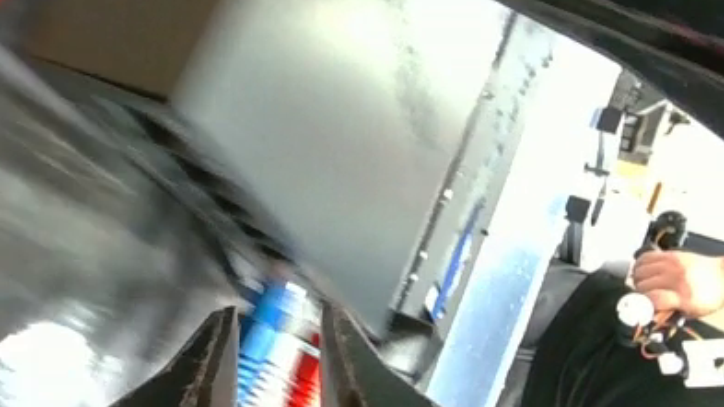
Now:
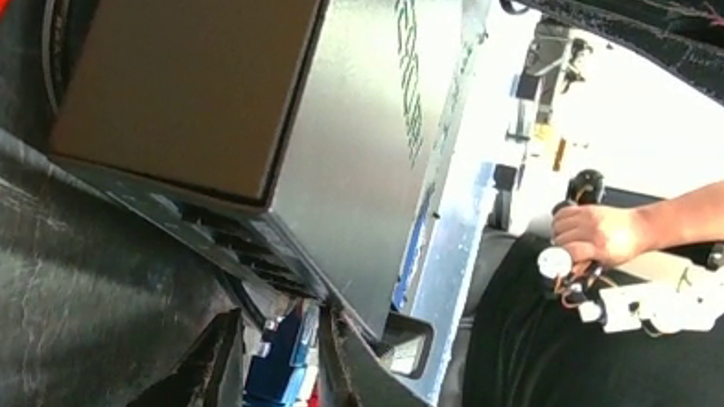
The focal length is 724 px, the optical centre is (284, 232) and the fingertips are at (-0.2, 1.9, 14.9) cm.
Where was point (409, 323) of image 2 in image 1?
[412, 322]
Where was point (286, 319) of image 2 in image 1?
[271, 287]
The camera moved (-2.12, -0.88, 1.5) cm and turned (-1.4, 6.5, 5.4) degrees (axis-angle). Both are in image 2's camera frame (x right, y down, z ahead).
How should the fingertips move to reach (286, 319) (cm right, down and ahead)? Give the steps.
Match in image 1: (271, 287)
Lens distortion: small
Corrected for the turn = (271, 287) rotated by (1.4, -6.5, -5.4) degrees = (193, 274)
Disparity in x = 193 - 286 = -93 px
Pixels from centre = 193 - 284 = -91 px
Depth = (focal length * move right - pixels from centre * move ahead) / disparity = (724 * (-2.12) - (-91) * 1.5) / (-93) = (-1534.88 - (-136.5)) / (-93) = -1398.38 / (-93) = 15.0 cm
Right of the camera = (x - centre x) * depth / focal length = (286 - 284) * 15.0 / 724 = 0.0 cm
Down from the camera = (y - centre y) * depth / focal length = (319 - 232) * 15.0 / 724 = 1.8 cm
Offset = (right, down, depth) - fingertips = (0.0, 1.8, 15.0) - (-0.2, 1.9, 14.9) = (0.2, -0.1, 0.1) cm
Would the fingertips close on that exact spot? yes
